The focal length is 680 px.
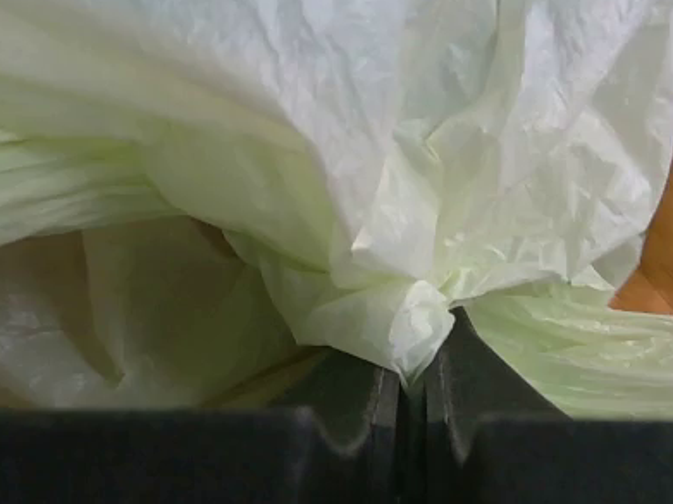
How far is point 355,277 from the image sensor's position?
0.334 feet

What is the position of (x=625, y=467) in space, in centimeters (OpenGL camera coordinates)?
(1.4, -1.0, -3.2)

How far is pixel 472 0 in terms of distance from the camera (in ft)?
0.366

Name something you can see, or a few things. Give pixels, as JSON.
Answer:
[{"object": "pale-green plastic bag", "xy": [300, 12]}]

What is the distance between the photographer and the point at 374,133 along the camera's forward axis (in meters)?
0.102

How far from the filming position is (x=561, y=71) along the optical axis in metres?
0.109

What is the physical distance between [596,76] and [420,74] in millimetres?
31

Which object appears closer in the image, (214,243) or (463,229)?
(463,229)

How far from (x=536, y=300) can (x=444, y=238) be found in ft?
0.080

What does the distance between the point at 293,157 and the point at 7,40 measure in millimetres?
43

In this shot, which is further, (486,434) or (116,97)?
(116,97)

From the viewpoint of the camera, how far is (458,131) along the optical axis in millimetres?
104

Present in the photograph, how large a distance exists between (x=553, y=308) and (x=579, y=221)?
1.7cm

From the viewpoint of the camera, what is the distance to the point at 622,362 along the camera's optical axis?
0.121 m

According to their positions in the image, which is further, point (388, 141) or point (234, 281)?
point (234, 281)

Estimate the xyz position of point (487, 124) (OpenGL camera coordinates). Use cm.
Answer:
(2.4, 2.0, -10.4)

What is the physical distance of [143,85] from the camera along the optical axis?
0.102m

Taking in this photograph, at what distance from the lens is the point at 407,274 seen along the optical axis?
0.100m
